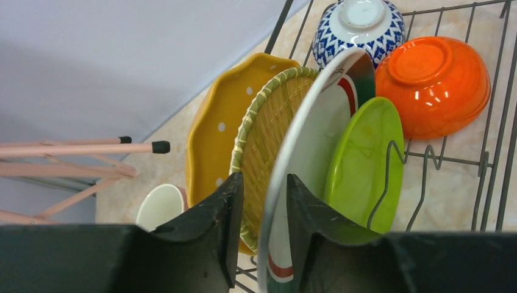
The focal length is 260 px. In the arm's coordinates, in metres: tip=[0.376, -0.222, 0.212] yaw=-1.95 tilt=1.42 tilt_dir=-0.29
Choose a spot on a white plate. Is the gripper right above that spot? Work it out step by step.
White plate: pixel (311, 146)
Where the gripper would land: (349, 238)
Offset right in the picture ≈ 0.016 m, ignoring height (the point only appears left of the landing spot because of the viewpoint)
Offset up in the picture ≈ 0.038 m
Picture right, in the arm's axes = (cos(yaw), sin(yaw)) = (cos(-1.95), sin(-1.95)) = (-0.370, -0.929)
Picture up, in the arm's axes = (-sin(yaw), cos(yaw)) = (0.929, -0.370)
Move = offset right * picture right + offset up * picture up = 0.016 * (-0.370, -0.929) + 0.038 * (0.929, -0.370) = (0.029, -0.029) m
New position = tip + move = (0.376, -0.222) + (0.029, -0.029) = (0.405, -0.251) m
Length of the move = sqrt(0.029^2 + (-0.029)^2) = 0.041 m
Lined up (within 0.02 m)? 0.041 >= 0.02, so no
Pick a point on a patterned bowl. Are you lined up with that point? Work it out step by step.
Patterned bowl: pixel (360, 27)
Where the gripper would land: (349, 238)
Offset right in the picture ≈ 0.070 m
Offset up in the picture ≈ 0.203 m
Picture right, in the arm's axes = (cos(yaw), sin(yaw)) = (cos(-1.95), sin(-1.95)) = (-0.370, -0.929)
Picture up, in the arm's axes = (-sin(yaw), cos(yaw)) = (0.929, -0.370)
Move = offset right * picture right + offset up * picture up = 0.070 * (-0.370, -0.929) + 0.203 * (0.929, -0.370) = (0.163, -0.140) m
New position = tip + move = (0.376, -0.222) + (0.163, -0.140) = (0.539, -0.362) m
Length of the move = sqrt(0.163^2 + (-0.140)^2) = 0.215 m
Lined up (within 0.02 m)? 0.215 >= 0.02, so no
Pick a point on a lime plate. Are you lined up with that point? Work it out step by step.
Lime plate: pixel (366, 159)
Where the gripper would land: (349, 238)
Offset right in the picture ≈ 0.048 m
Offset up in the picture ≈ 0.034 m
Picture right, in the arm's axes = (cos(yaw), sin(yaw)) = (cos(-1.95), sin(-1.95)) = (-0.370, -0.929)
Picture up, in the arm's axes = (-sin(yaw), cos(yaw)) = (0.929, -0.370)
Move = offset right * picture right + offset up * picture up = 0.048 * (-0.370, -0.929) + 0.034 * (0.929, -0.370) = (0.014, -0.057) m
New position = tip + move = (0.376, -0.222) + (0.014, -0.057) = (0.390, -0.279) m
Length of the move = sqrt(0.014^2 + (-0.057)^2) = 0.059 m
Lined up (within 0.02 m)? 0.059 >= 0.02, so no
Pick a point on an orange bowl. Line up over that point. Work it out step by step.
Orange bowl: pixel (436, 79)
Where the gripper would land: (349, 238)
Offset right in the picture ≈ 0.117 m
Offset up in the picture ≈ 0.109 m
Picture right, in the arm's axes = (cos(yaw), sin(yaw)) = (cos(-1.95), sin(-1.95)) = (-0.370, -0.929)
Picture up, in the arm's axes = (-sin(yaw), cos(yaw)) = (0.929, -0.370)
Move = offset right * picture right + offset up * picture up = 0.117 * (-0.370, -0.929) + 0.109 * (0.929, -0.370) = (0.058, -0.149) m
New position = tip + move = (0.376, -0.222) + (0.058, -0.149) = (0.434, -0.371) m
Length of the move = sqrt(0.058^2 + (-0.149)^2) = 0.160 m
Already lined up (within 0.02 m)? 0.160 >= 0.02, so no
